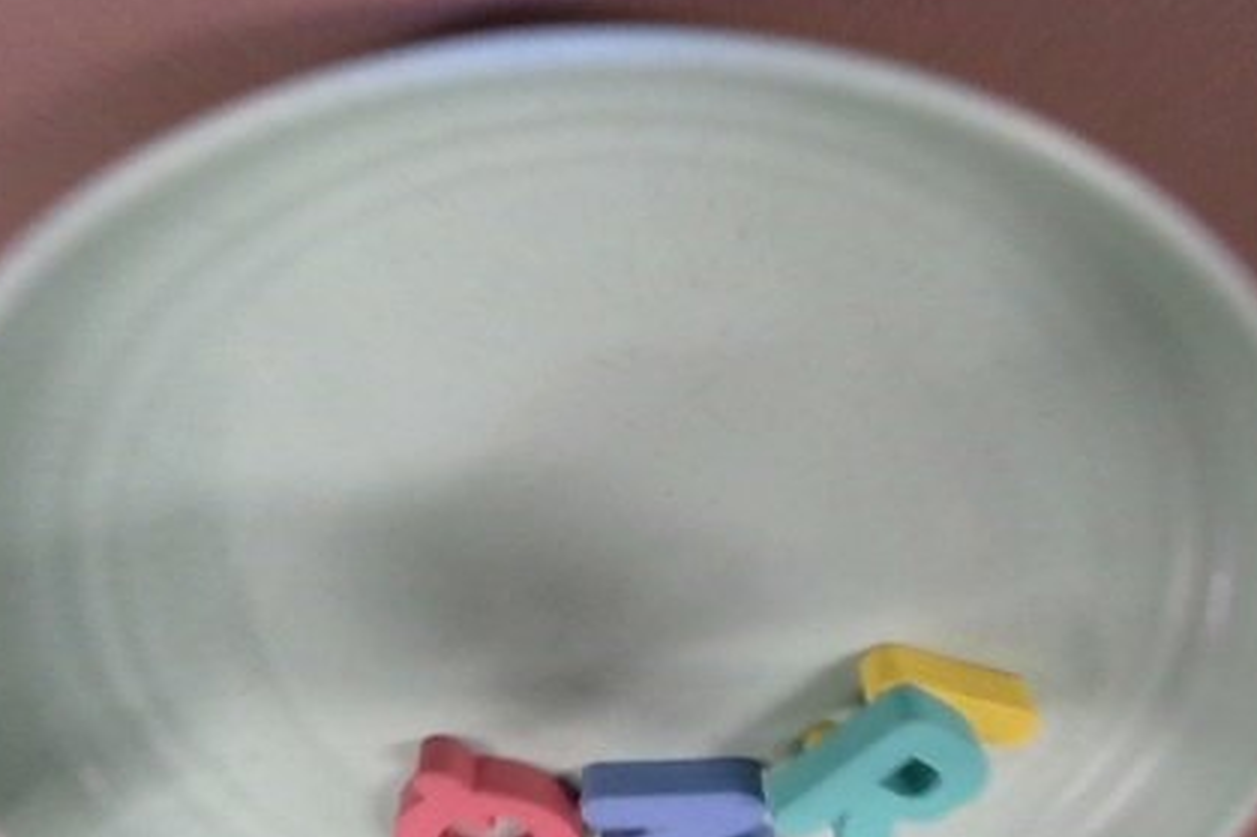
> Please tell me how long the blue foam letter near (901, 760) is. Report lengths in inches. Just the number.
1.3
> How far away does the blue foam letter near (901, 760) sit from the point where this was shot? Report lengths in inches. Just the number.
7.3
